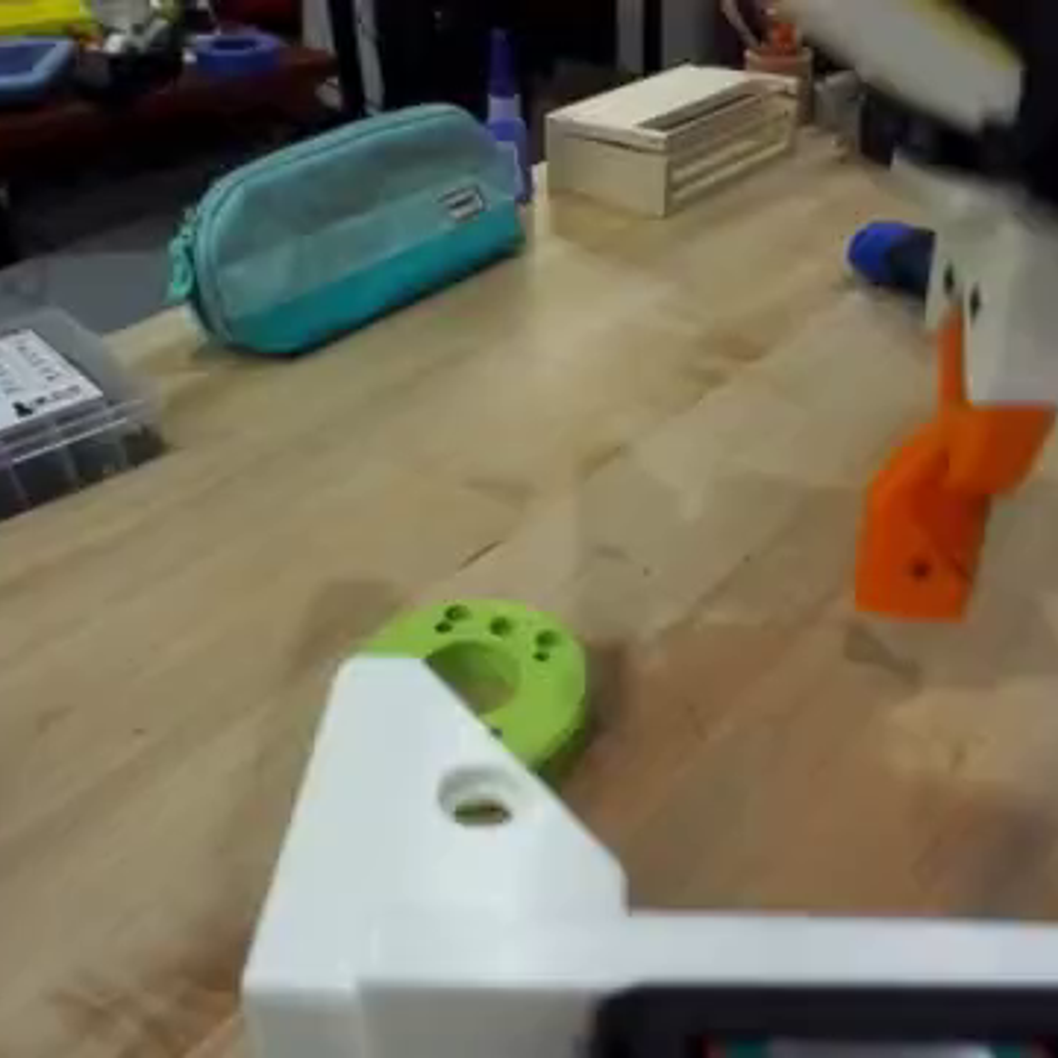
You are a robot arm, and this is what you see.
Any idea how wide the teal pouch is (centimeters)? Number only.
10
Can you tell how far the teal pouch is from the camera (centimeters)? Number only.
63
